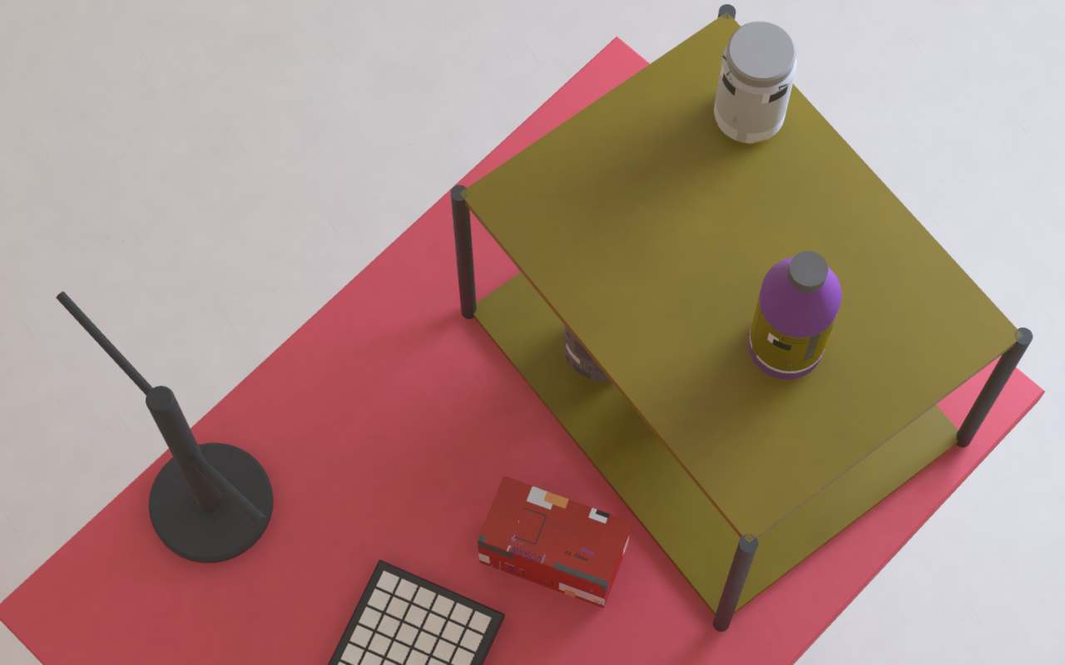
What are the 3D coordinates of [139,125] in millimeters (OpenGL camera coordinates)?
(-610, 321, -3191)

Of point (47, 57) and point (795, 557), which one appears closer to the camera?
point (795, 557)

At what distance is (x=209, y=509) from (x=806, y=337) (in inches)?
24.83

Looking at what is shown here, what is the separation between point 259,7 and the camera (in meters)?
3.269

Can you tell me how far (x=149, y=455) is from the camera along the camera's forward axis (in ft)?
9.806

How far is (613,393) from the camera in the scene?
6.586 ft

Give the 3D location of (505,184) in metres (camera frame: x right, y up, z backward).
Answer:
(-0.024, 0.130, -1.802)

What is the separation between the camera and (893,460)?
198.1 cm

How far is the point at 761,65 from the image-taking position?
171.4cm

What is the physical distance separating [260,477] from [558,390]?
30.0cm

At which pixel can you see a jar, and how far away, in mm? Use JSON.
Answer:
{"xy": [755, 81], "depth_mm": 1713}

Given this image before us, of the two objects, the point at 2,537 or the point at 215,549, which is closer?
the point at 215,549

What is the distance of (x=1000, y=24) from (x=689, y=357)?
67.28 inches

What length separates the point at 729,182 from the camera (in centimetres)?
180.2

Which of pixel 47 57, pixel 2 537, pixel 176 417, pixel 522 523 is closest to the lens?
pixel 176 417

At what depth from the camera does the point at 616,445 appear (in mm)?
1988

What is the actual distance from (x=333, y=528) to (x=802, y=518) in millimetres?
448

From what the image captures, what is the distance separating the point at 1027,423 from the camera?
9.856ft
